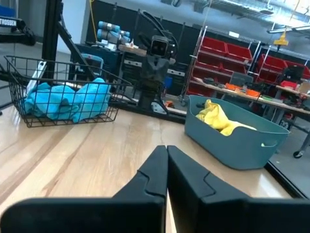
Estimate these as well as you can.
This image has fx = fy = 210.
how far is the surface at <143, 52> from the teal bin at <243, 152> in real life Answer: 2.29 m
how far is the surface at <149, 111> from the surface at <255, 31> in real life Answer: 4.72 m
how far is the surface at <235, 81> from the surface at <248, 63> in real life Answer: 0.97 m
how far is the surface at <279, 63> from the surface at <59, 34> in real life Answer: 4.43 m
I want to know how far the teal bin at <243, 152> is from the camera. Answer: 0.50 m.
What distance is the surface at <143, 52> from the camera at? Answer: It's about 2.58 m away.
